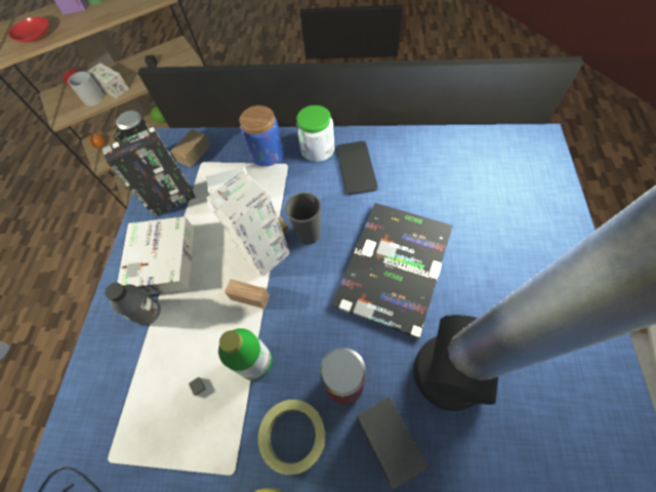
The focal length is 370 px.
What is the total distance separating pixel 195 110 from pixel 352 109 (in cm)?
41.3

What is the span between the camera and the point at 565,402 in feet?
1.96

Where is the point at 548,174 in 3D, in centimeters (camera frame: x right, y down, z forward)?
(48.0, -15.5, 80.9)

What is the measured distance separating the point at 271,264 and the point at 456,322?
1.200ft

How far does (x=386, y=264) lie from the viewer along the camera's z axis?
71.9cm

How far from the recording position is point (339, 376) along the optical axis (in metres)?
0.52

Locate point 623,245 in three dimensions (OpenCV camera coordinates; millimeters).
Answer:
(167, 0, 211)

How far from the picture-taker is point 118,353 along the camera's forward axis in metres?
0.68

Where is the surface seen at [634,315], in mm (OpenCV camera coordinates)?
(187, 42, 227)

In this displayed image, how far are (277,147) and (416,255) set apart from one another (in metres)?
0.39

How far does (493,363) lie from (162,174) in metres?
0.67

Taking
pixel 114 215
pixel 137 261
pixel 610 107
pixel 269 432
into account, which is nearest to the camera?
pixel 269 432

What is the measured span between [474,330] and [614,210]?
5.950 feet

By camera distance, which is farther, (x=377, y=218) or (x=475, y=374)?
(x=377, y=218)

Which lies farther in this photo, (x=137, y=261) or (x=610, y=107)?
(x=610, y=107)

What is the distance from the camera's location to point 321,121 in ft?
2.59

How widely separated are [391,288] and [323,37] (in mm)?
2125

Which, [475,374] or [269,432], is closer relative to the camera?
[475,374]

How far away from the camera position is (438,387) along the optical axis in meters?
0.52

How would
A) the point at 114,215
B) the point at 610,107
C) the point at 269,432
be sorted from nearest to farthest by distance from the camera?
1. the point at 269,432
2. the point at 114,215
3. the point at 610,107

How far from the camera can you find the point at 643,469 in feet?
1.80

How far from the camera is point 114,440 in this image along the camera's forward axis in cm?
61.2

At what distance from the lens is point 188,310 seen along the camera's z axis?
713 mm
